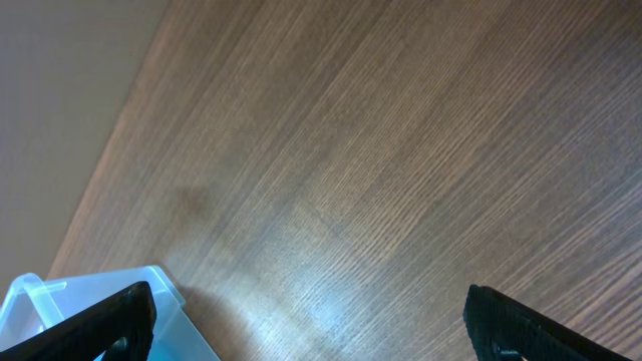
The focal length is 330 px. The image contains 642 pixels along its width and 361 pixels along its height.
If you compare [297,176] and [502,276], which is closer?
[502,276]

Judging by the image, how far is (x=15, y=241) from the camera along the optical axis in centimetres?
47.5

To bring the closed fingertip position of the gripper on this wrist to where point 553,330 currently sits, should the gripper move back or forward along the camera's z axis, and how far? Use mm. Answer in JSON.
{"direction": "back", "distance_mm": 29}

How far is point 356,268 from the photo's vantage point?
0.970 ft

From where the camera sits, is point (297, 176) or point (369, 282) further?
point (297, 176)

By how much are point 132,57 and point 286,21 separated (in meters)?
0.223

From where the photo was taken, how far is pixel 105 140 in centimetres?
45.2

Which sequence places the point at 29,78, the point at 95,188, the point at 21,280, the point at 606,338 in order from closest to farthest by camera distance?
1. the point at 606,338
2. the point at 21,280
3. the point at 29,78
4. the point at 95,188

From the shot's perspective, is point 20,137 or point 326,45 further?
point 20,137

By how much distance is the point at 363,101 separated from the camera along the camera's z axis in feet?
0.963

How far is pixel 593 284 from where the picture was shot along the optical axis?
223mm

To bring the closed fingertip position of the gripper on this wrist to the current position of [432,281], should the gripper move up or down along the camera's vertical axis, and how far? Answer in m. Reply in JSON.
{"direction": "down", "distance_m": 0.049}

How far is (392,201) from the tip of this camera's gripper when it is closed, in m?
0.199

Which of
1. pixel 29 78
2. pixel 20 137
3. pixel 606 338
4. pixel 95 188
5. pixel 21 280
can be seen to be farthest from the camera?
pixel 95 188

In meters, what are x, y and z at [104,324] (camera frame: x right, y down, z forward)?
(-0.047, 0.032, 0.072)

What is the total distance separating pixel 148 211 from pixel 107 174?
97 millimetres

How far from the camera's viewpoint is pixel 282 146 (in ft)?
1.082

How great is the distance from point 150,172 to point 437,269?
1.162 ft

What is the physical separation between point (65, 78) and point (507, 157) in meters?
0.479

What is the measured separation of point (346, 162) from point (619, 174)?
196mm

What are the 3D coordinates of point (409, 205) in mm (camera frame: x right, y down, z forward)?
(78, 22, 276)

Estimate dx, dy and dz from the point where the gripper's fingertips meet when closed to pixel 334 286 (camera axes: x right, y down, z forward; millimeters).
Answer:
(16, 65, 210)

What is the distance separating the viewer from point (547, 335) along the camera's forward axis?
0.065 m

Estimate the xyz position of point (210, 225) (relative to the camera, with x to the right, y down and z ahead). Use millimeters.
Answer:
(-123, 52, 370)

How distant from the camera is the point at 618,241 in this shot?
0.217m

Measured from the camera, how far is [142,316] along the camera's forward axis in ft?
0.288

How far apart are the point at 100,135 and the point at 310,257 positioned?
0.350 m
